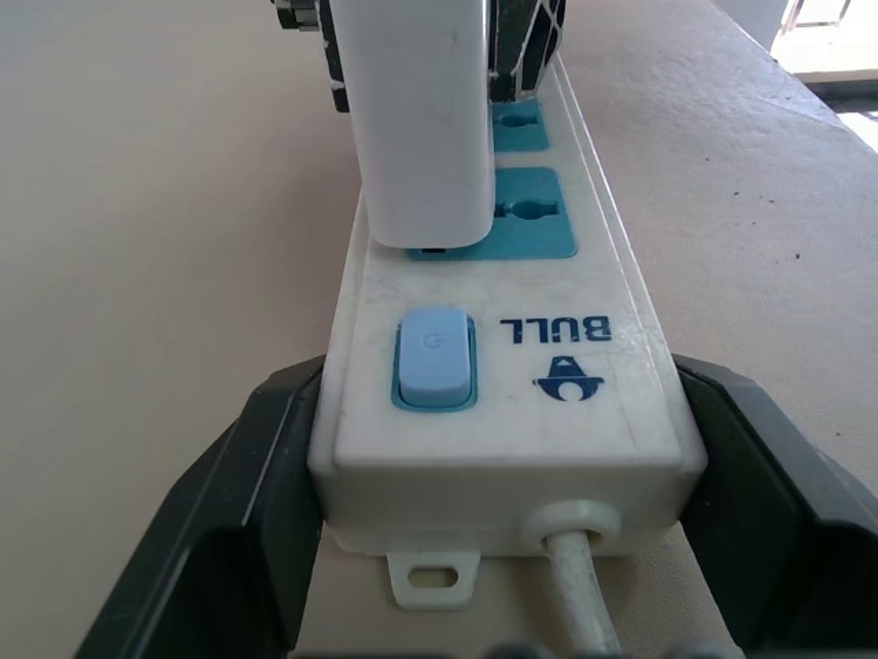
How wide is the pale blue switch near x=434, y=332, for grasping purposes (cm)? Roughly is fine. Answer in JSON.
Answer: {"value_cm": 1}
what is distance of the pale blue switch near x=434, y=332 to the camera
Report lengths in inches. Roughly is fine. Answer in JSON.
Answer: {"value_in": 3}
